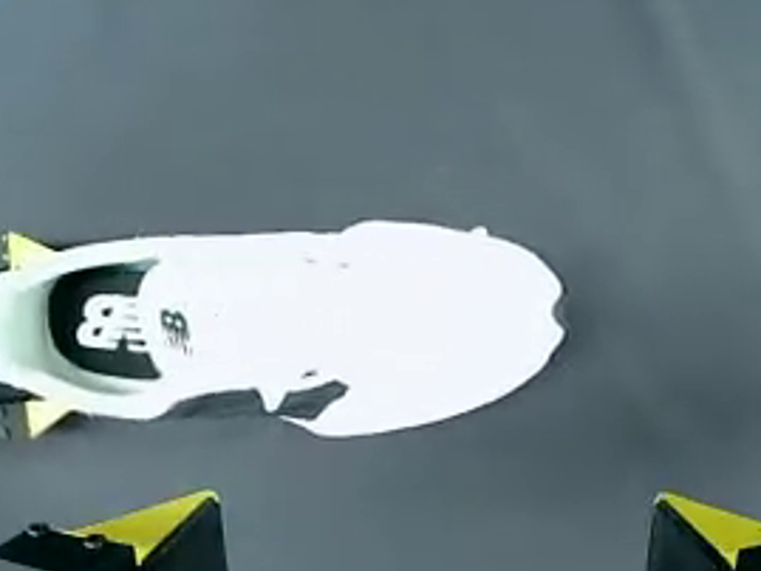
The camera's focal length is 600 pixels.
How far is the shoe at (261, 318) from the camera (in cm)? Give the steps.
Physical size ≈ 7.9 cm
Opposite edges: (261, 236), (261, 411)
Size in pixels = 411 - 236 = 175 px
Distance = focal length * physical size / size in pixels = 600 * 7.9 / 175 = 27.1 cm
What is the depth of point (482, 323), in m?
0.27
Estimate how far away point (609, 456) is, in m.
0.34
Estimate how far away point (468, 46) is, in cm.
33.6
